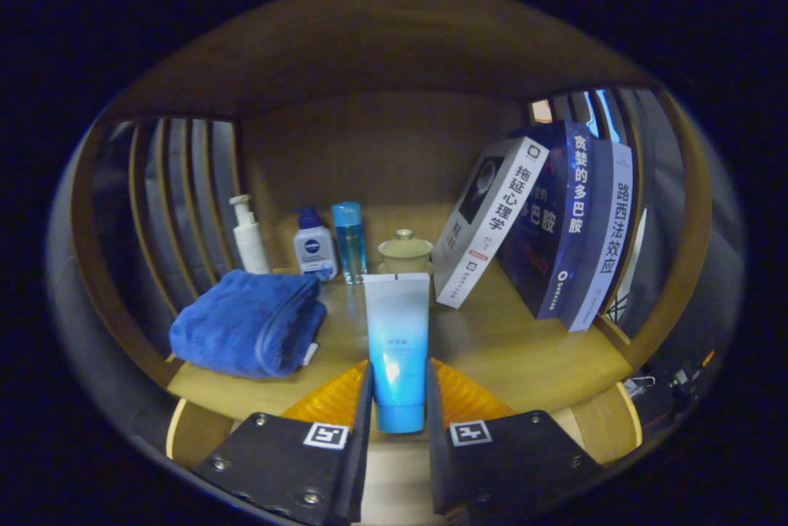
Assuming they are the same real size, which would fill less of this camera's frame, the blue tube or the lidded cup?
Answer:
the lidded cup
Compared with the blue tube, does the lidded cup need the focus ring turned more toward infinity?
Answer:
yes
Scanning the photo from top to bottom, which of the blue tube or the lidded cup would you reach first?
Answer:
the lidded cup
